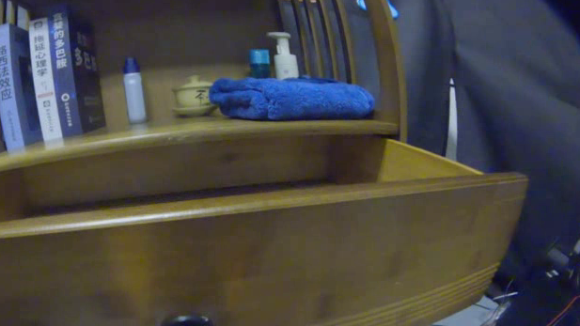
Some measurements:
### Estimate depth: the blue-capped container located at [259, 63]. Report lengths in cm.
Approximately 56.0 cm.

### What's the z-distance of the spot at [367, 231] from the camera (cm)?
Approximately 15.1 cm.

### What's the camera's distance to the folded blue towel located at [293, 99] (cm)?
Approximately 33.5 cm.

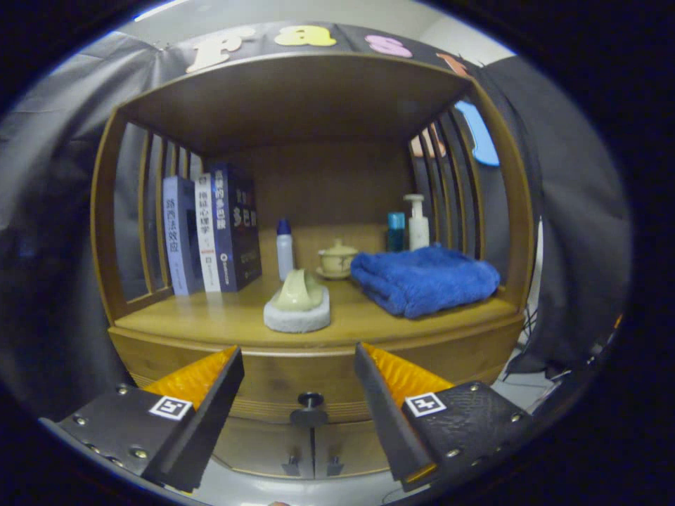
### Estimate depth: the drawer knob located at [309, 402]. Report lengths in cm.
Approximately 18.1 cm.

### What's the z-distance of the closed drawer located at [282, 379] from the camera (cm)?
Approximately 18.7 cm.

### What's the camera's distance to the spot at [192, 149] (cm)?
Approximately 40.5 cm.

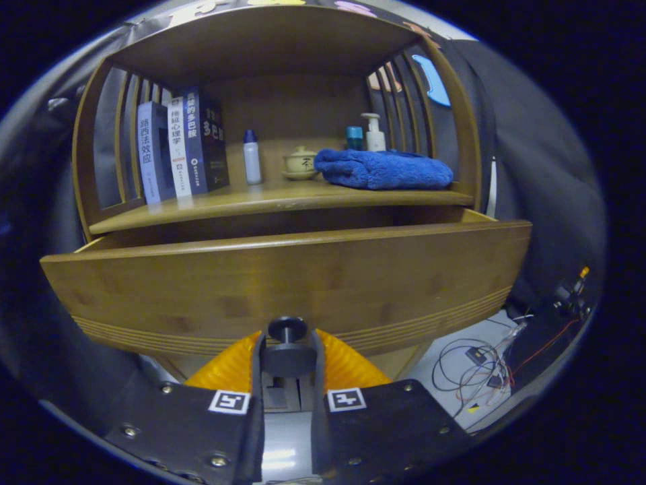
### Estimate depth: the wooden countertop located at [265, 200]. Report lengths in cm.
Approximately 21.3 cm.

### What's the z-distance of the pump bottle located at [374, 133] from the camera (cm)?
Approximately 44.7 cm.

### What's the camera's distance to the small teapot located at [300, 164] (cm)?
Approximately 41.4 cm.

